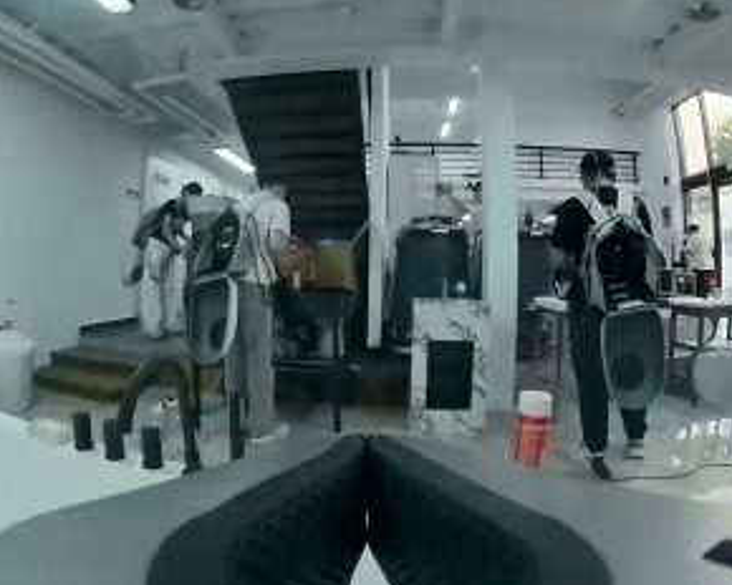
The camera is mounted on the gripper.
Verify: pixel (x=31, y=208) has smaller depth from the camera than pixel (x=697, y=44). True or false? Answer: False
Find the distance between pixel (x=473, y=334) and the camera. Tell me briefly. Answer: Around 10.3 ft.
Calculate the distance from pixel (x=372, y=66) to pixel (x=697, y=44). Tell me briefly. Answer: Roughly 12.5 ft.
